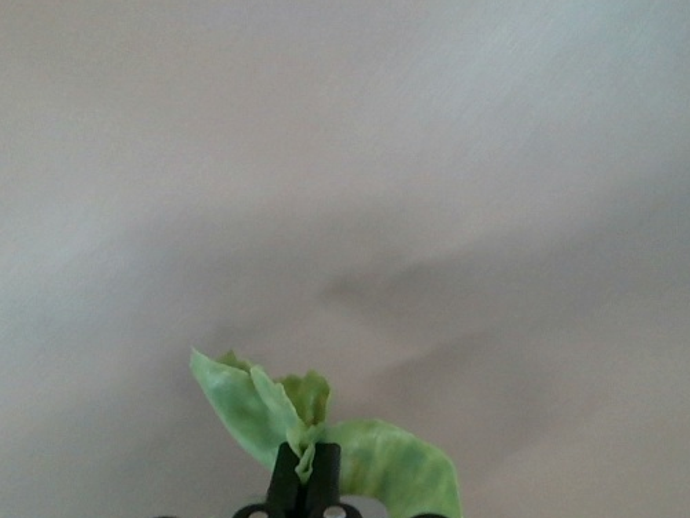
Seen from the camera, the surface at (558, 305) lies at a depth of 8.6 in.
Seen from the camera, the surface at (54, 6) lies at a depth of 8.2 in.
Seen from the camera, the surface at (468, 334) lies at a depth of 8.7 in.
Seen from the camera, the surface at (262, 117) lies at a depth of 8.3 in.
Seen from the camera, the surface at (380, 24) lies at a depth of 8.0 in.
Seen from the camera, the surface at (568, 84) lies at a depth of 8.0 in.
